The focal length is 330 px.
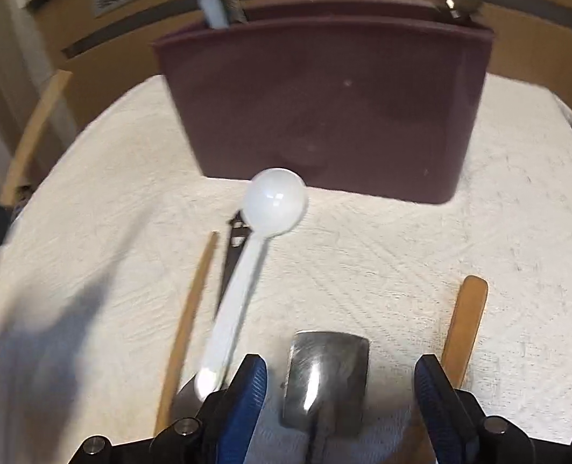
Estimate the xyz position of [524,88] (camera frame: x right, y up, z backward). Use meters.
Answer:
(0.269, 0.184, -0.292)

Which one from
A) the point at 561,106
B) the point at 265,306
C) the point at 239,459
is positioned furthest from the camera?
the point at 561,106

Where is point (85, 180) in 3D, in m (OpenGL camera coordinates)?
(-0.197, 0.056, -0.280)

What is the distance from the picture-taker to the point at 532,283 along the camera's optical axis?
0.133 m

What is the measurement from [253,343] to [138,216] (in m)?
0.135

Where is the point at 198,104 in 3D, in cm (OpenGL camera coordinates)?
(-5.4, 7.7, -18.6)

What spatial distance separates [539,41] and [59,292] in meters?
0.534

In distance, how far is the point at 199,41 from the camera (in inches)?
5.93

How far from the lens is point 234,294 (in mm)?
162

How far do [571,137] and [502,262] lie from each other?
202 mm

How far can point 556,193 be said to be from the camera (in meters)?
0.172

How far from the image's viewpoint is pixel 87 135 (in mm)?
353

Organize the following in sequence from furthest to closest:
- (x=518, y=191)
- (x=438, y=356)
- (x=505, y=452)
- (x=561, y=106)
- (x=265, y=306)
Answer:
(x=561, y=106)
(x=518, y=191)
(x=265, y=306)
(x=438, y=356)
(x=505, y=452)

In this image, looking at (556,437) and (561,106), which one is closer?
(556,437)

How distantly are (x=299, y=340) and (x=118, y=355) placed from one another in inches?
3.85

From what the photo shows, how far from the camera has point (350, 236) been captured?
17.4cm

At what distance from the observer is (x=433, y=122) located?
0.143 metres

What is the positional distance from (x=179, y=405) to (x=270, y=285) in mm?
73

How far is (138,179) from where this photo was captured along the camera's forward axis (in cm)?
25.4

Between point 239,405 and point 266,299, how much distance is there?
74 millimetres

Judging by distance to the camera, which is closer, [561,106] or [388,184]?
[388,184]

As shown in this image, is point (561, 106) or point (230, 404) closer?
point (230, 404)

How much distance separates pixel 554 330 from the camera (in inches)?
4.46
